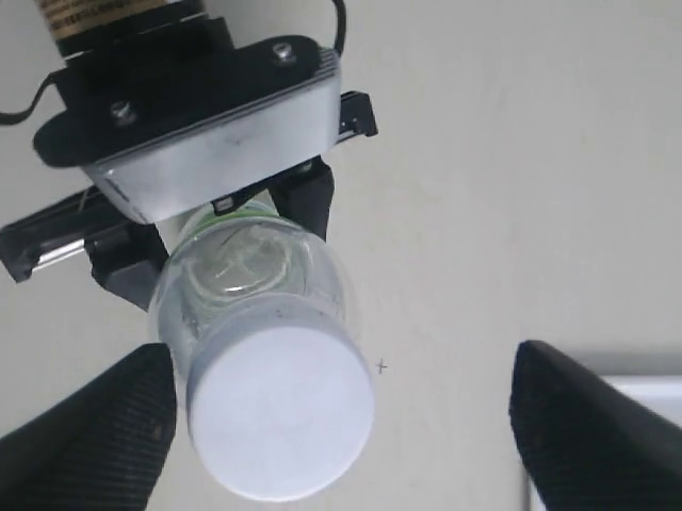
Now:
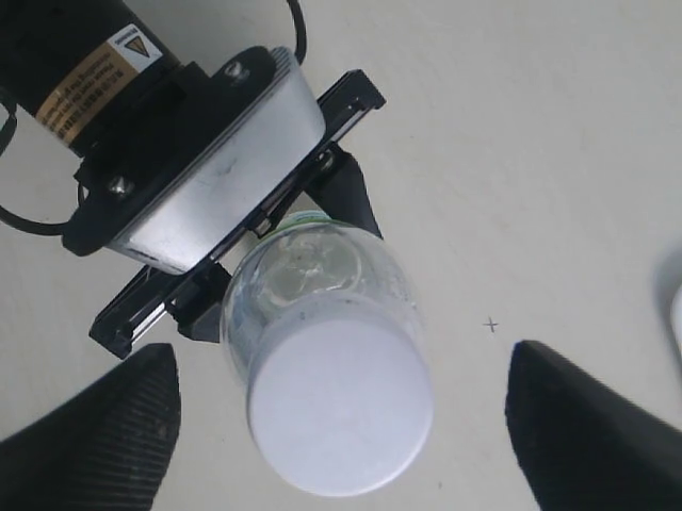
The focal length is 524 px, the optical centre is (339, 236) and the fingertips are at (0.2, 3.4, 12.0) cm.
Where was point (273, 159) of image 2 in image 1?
[280, 148]
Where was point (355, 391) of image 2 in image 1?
[302, 400]
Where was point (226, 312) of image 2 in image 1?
[166, 281]
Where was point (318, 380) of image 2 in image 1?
[270, 382]
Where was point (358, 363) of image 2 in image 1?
[314, 375]
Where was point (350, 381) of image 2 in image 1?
[300, 390]
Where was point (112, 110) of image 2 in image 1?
[122, 26]
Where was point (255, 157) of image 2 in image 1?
[266, 139]
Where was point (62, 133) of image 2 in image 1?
[58, 25]
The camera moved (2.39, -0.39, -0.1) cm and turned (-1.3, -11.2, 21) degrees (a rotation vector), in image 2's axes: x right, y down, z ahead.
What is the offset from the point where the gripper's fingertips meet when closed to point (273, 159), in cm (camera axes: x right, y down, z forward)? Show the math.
Match in image 1: (280, 148)
Lens distortion: small
Without the rotation = (280, 148) rotated by (1.3, 11.2, -21) degrees = (351, 145)
Parallax in x = 351 - 273 = 78 px
Pixels from centre = 351 - 339 = 12 px
Depth = (focal length * move right - pixels from centre * move ahead) / parallax = (524 * 2.39 - 12 * (-0.1)) / 78 = (1252.36 - (-1.2)) / 78 = 1253.56 / 78 = 16.1 cm
Right of the camera = (x - centre x) * depth / focal length = (273 - 339) * 16.1 / 524 = -2.0 cm
Down from the camera = (y - centre y) * depth / focal length = (159 - 236) * 16.1 / 524 = -2.4 cm
From the fingertips = (right, down, depth) - fingertips = (-2.0, -2.4, 16.1) - (0.2, 3.4, 12.0) = (-2.2, -5.8, 4.1) cm
Would closing now pinch that exact spot? no
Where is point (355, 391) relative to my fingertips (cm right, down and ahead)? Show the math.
Match in image 1: (302, 400)
Lens distortion: small
Without the rotation = (302, 400) rotated by (1.3, 11.2, -21) degrees = (462, 373)
Parallax in x = 462 - 355 = 107 px
Pixels from centre = 462 - 339 = 123 px
Depth = (focal length * move right - pixels from centre * move ahead) / parallax = (524 * 2.39 - 123 * (-0.1)) / 107 = (1252.36 - (-12.3)) / 107 = 1264.66 / 107 = 11.8 cm
Right of the camera = (x - centre x) * depth / focal length = (355 - 339) * 11.8 / 524 = 0.4 cm
Down from the camera = (y - centre y) * depth / focal length = (391 - 236) * 11.8 / 524 = 3.5 cm
From the fingertips = (right, down, depth) - fingertips = (0.4, 3.5, 11.8) - (0.2, 3.4, 12.0) = (0.2, 0.1, -0.2) cm
Would closing now pinch that exact spot? yes
